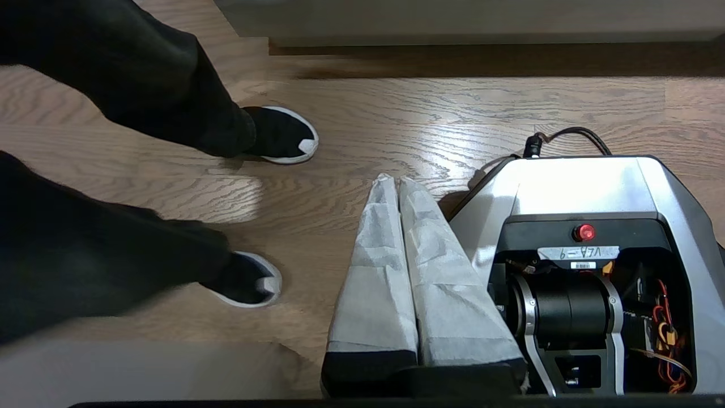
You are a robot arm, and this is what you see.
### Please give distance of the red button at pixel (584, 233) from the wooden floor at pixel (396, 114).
46.7 cm.

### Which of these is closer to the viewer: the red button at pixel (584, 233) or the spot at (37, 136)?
The red button at pixel (584, 233).

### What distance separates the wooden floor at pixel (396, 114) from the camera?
85.1 cm.

